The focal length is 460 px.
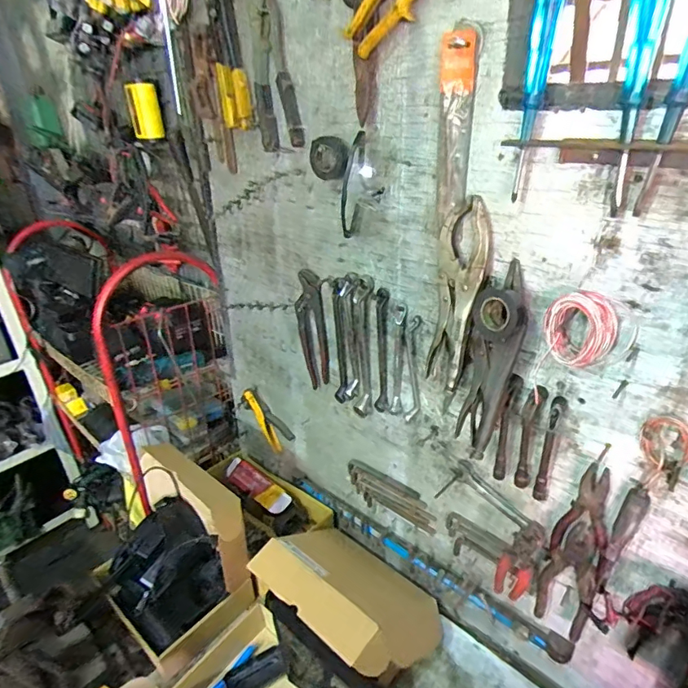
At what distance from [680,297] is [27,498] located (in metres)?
2.011

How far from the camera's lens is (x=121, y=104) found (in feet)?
3.329

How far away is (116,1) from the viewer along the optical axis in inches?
32.16

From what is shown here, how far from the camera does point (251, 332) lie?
1.044 meters

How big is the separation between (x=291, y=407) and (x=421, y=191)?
0.591 m

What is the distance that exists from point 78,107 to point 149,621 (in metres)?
1.123

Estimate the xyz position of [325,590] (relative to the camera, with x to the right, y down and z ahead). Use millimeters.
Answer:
(-31, 419, 785)

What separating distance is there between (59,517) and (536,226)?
1970mm

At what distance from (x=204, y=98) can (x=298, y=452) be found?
758 millimetres

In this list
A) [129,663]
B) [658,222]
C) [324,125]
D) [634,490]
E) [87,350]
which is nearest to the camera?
[658,222]

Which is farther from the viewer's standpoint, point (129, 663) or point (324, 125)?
point (129, 663)

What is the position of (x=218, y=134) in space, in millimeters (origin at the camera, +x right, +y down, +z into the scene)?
(-232, -389, 855)

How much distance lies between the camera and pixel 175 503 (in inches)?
41.25

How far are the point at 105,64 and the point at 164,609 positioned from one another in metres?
1.151

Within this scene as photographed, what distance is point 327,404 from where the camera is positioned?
94.7cm

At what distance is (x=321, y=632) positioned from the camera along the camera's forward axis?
751 mm

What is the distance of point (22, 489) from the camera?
66.06 inches

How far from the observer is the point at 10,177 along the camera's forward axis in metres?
1.645

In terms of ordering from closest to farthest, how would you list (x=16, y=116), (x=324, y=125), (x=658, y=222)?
(x=658, y=222) < (x=324, y=125) < (x=16, y=116)

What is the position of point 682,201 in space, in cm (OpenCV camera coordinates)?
(32.3, -13.6, 44.0)

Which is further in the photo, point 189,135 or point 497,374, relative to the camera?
point 189,135

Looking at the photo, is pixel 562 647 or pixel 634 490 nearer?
pixel 634 490

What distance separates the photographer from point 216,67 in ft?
2.515
